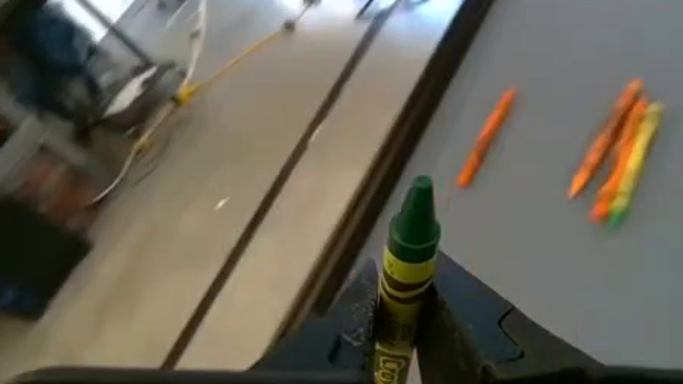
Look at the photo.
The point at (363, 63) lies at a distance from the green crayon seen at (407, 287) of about 7.0 feet.
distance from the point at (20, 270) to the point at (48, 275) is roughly 0.4 feet
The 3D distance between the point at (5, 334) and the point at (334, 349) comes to 9.6 feet.
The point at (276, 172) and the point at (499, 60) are 5.3 feet apart.
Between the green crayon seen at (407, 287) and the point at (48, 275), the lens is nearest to the green crayon seen at (407, 287).
